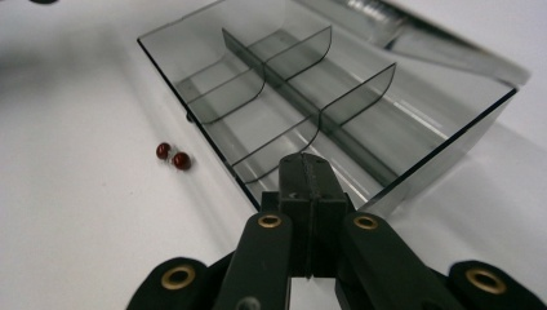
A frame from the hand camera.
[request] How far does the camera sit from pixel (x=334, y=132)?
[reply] Roughly 174 millimeters.
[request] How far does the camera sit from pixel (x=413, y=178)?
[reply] Roughly 115 millimeters.
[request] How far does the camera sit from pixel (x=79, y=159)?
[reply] Roughly 198 millimeters.
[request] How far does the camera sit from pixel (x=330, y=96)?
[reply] Roughly 194 millimeters.
